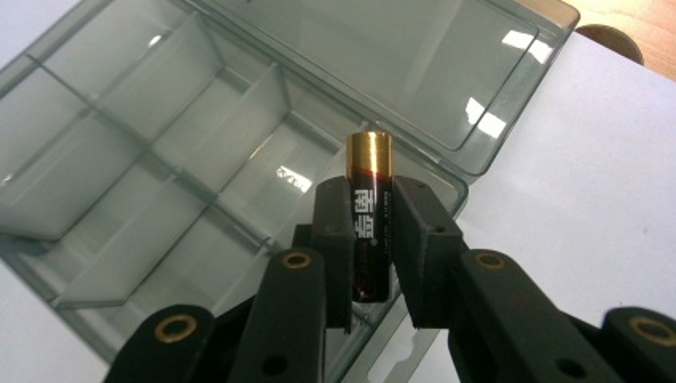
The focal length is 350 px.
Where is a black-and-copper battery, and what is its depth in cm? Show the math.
Location: (369, 144)
Opposite edges: (369, 131), (369, 302)
Size in the image = 302 - 131 = 171 px
Real size ≈ 4.9 cm
Distance = focal length × real size / size in the image = 350 × 4.9 / 171 = 10.0 cm
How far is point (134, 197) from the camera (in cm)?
17.8
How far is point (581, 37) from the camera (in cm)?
19.9
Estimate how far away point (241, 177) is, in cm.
17.9
